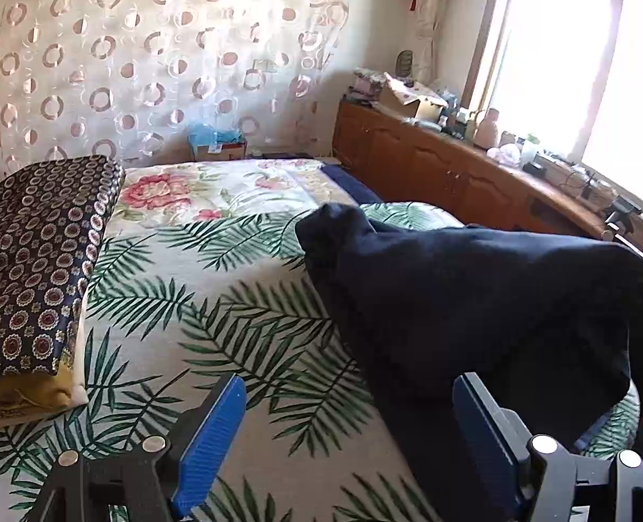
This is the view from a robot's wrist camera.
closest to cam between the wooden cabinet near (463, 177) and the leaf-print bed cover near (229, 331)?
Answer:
It looks like the leaf-print bed cover is nearer.
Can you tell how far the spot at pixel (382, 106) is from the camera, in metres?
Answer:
That's 1.761 m.
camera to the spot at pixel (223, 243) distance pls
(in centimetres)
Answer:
The spot at pixel (223, 243) sits about 34.1 cm away.
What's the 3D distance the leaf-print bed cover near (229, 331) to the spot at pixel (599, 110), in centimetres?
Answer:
Around 180.3 cm.
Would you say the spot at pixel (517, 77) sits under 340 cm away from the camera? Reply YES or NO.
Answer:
YES.
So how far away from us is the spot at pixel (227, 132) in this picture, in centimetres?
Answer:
Maybe 177.3 cm.
